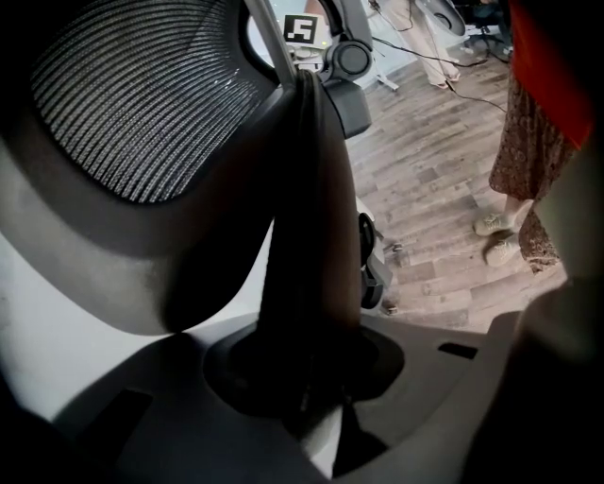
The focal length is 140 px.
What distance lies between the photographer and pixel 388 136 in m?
0.990

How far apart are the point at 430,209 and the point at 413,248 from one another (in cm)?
27.0

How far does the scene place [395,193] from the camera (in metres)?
0.886

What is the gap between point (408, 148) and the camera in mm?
848

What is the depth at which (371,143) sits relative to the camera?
1.114 m

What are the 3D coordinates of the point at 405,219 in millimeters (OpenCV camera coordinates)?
(678, -142, 811)

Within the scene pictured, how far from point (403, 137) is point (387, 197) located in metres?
0.589

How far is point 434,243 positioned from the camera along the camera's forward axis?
0.654 meters

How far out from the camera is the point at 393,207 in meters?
0.886

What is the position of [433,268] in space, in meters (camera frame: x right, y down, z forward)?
(0.748, 0.157, 0.632)

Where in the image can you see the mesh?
(142, 103)

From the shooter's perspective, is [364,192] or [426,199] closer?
[426,199]

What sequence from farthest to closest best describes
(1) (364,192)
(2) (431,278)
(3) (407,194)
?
1. (1) (364,192)
2. (3) (407,194)
3. (2) (431,278)

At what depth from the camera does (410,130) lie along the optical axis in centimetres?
84.3

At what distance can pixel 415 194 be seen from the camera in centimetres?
77.9

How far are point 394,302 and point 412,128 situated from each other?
4.554 feet

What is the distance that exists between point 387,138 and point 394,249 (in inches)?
39.23

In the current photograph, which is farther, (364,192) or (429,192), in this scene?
(364,192)
